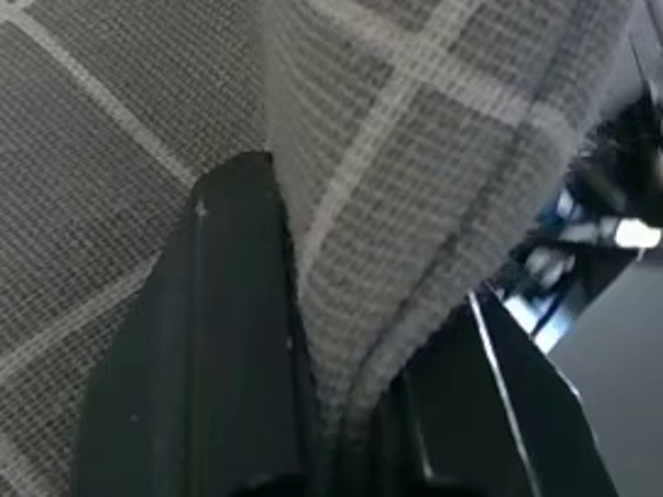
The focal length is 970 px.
Between the spot at pixel <448, 407> and the spot at pixel <79, 287>, the object deeper in the scene is the spot at pixel <79, 287>.
The distance separating the spot at pixel <400, 241> and the spot at pixel <326, 179> is roughly 7mm.
Weighing the spot at pixel <15, 319> against the spot at pixel <400, 241> for camera distance, the nearer is the spot at pixel <400, 241>.
The spot at pixel <326, 179> is at a depth of 68mm.
